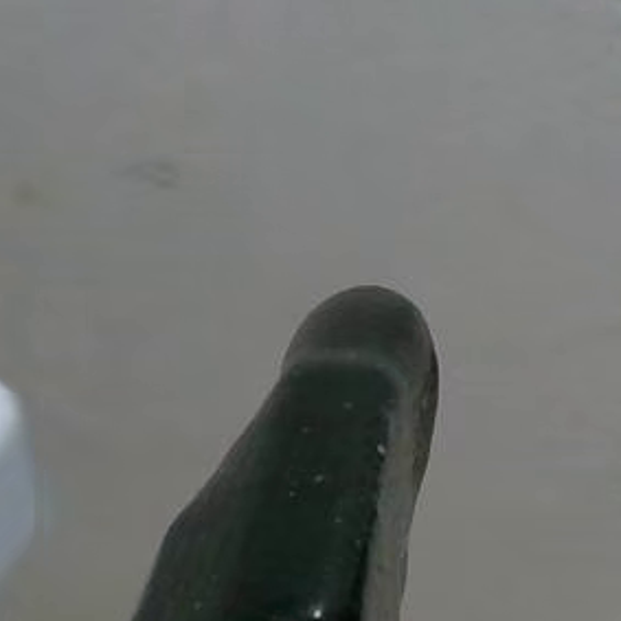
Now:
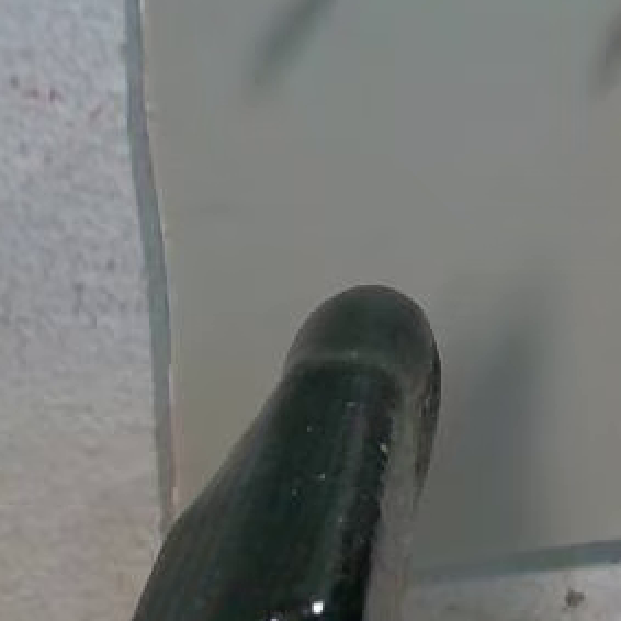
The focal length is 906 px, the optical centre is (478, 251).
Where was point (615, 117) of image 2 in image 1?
out of view
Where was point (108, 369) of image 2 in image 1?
out of view
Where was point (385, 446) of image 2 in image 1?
on the gripper
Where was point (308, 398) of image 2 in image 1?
on the gripper
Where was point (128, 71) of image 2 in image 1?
out of view
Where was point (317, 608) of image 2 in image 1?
on the gripper
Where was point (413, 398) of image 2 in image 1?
on the gripper
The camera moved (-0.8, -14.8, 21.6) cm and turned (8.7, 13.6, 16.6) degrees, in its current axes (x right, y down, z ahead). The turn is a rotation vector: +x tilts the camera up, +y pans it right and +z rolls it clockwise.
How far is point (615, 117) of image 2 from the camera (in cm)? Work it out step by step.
In image 1: out of view, so can't triangulate
Estimated depth ≈ 17.0 cm
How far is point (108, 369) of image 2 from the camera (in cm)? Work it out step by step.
In image 1: out of view, so can't triangulate
Estimated depth ≈ 16.2 cm
